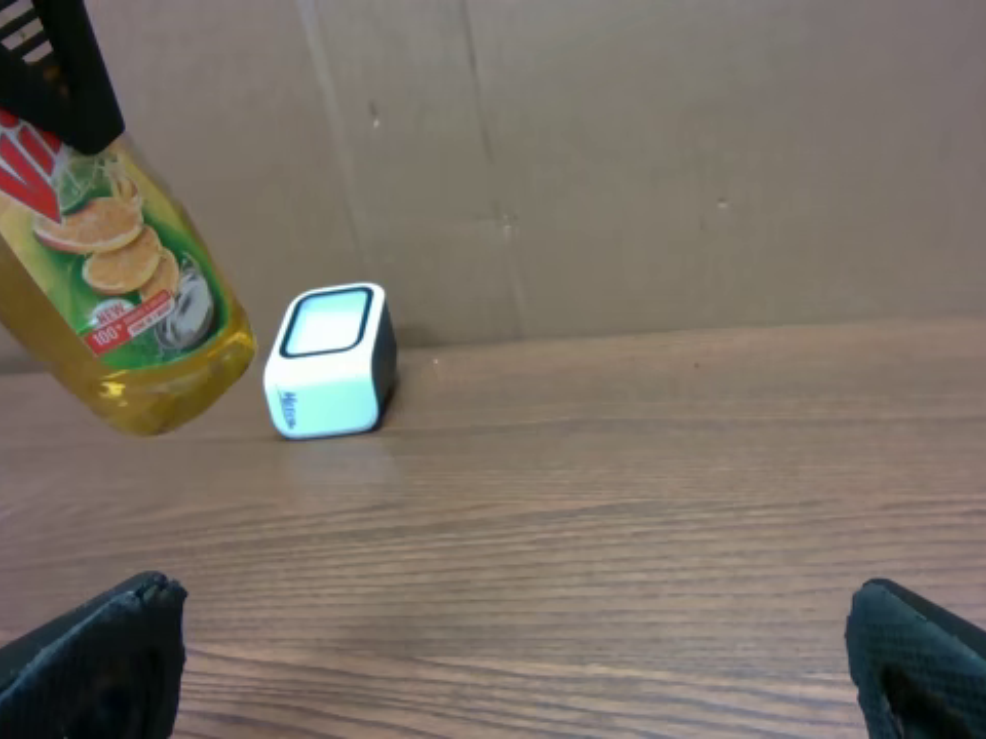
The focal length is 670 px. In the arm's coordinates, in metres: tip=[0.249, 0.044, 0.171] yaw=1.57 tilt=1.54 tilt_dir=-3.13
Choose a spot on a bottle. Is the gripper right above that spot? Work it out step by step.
Bottle: at (54, 222)
Where the gripper would land: below the picture
Error right in the picture ≈ -0.128 m
Error up in the picture ≈ 0.112 m
Picture right, in the arm's axes = (cos(yaw), sin(yaw)) = (cos(1.57), sin(1.57)) = (0.001, 1.000)
Picture up, in the arm's axes = (-sin(yaw), cos(yaw)) = (-1.000, 0.001)
Move = error right × picture right + error up × picture up = -0.128 × (0.001, 1.000) + 0.112 × (-1.000, 0.001) = (-0.112, -0.128) m
Target = tip + move = (0.249, 0.044) + (-0.112, -0.128) = (0.137, -0.084) m
Distance to move = √((-0.112)² + (-0.128)²) = 0.170 m
Lined up (within 0.02 m)? 0.170 ≥ 0.02, so no
